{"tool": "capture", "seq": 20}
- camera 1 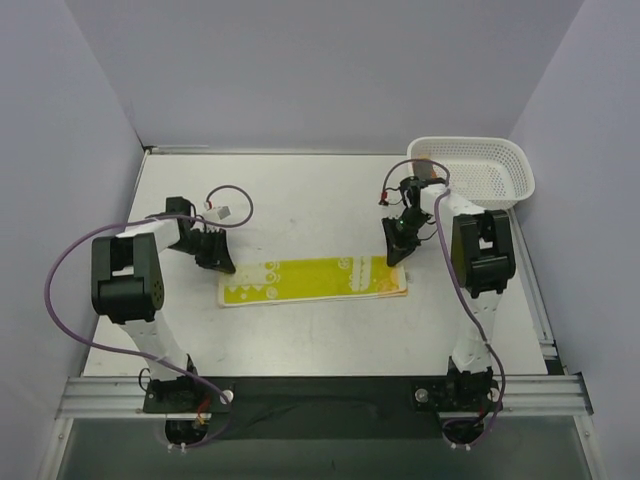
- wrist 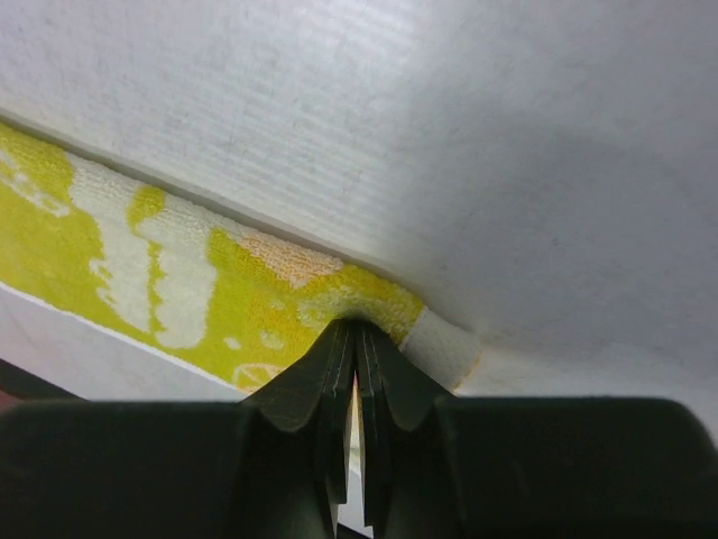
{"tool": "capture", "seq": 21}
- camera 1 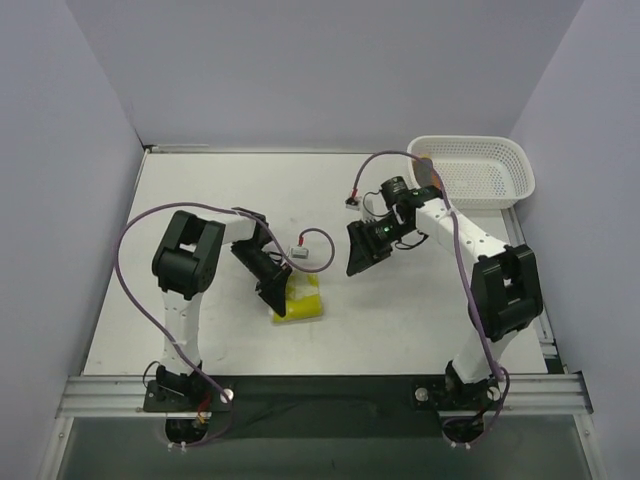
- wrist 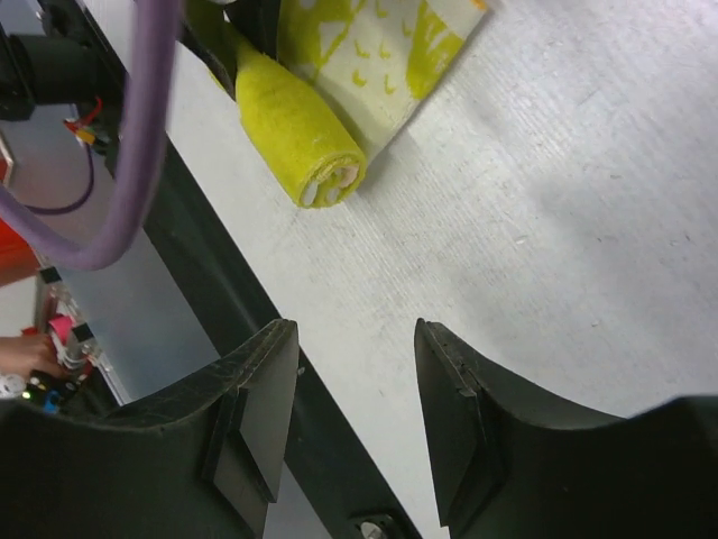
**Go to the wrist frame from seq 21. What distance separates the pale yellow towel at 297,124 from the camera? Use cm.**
Somewhere near 23.8 cm.

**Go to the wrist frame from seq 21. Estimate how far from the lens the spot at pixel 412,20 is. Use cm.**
That's 22.3 cm.

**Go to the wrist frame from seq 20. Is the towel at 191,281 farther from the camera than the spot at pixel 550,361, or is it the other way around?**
My answer is the towel at 191,281.

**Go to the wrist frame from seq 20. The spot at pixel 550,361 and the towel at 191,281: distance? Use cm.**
About 12.4 cm.

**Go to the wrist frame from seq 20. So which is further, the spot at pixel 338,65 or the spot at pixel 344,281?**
Farther: the spot at pixel 344,281

